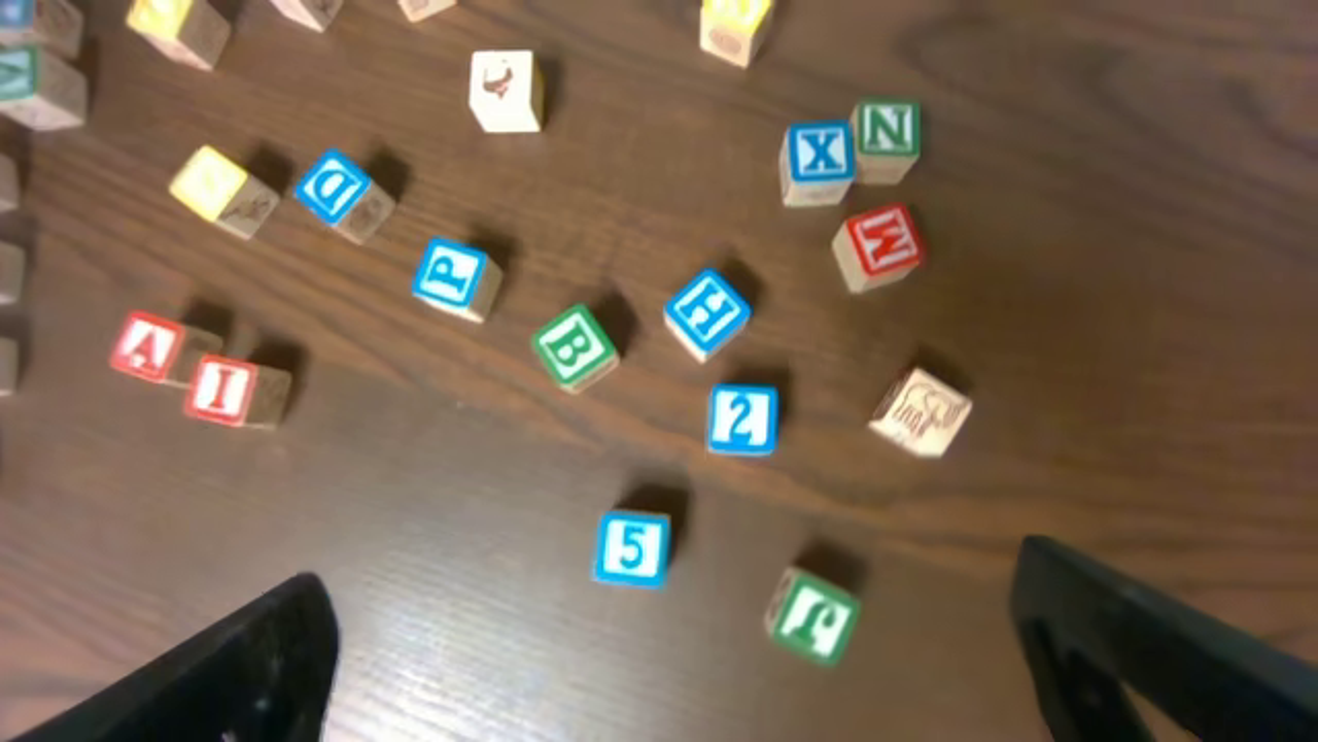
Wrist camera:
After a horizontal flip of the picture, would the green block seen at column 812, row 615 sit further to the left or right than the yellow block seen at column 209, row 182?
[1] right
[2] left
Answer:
2
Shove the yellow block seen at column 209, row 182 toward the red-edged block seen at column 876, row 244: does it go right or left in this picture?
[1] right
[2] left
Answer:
1
